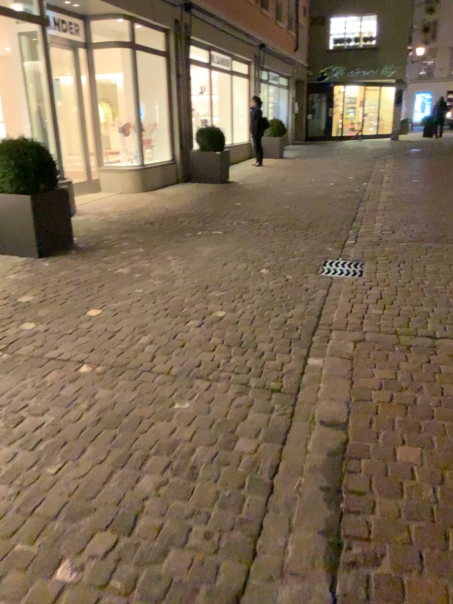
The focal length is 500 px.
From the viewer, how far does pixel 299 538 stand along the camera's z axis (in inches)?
64.5

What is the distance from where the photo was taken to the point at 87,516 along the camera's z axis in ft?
5.62

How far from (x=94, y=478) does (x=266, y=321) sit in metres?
1.73

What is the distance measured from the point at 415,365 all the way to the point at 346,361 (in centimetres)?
36

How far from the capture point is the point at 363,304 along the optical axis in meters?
3.61

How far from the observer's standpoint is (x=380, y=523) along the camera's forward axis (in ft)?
5.48

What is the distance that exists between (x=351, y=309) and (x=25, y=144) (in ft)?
10.9

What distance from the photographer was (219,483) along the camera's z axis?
1.87m

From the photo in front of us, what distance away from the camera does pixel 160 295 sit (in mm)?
3803

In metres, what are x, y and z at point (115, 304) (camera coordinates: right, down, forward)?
(-0.79, 0.06, 3.61)

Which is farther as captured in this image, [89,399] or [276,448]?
[89,399]

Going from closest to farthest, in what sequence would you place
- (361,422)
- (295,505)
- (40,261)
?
(295,505), (361,422), (40,261)

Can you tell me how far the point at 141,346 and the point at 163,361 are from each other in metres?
0.23

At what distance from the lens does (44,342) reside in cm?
302

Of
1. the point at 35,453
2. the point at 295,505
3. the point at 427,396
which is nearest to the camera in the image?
the point at 295,505

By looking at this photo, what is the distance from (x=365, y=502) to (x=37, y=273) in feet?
11.1

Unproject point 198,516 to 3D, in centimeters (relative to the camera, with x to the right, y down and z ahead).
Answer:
(-9, 76, 172)

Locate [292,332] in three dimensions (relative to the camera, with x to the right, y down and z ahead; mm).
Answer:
(424, 236, 3168)

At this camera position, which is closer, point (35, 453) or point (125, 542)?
point (125, 542)

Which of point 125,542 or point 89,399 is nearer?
point 125,542

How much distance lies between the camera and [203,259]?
4.68 m

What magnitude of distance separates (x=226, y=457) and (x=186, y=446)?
0.18 meters

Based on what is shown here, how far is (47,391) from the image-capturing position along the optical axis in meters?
2.48
